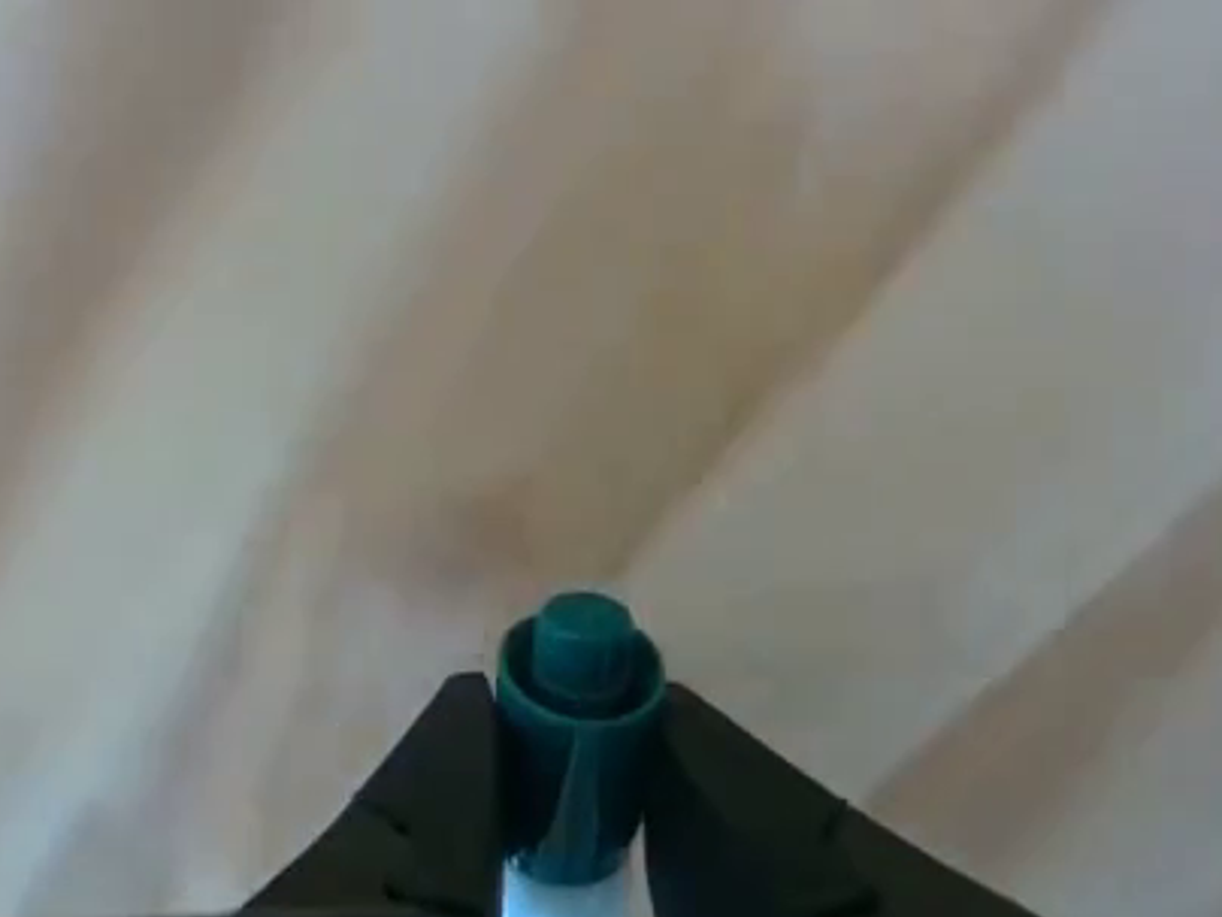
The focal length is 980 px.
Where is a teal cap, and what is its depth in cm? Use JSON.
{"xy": [582, 676], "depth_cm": 8.9}
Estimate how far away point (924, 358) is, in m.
0.103
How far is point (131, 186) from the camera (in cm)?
10.5
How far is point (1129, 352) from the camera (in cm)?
10.0
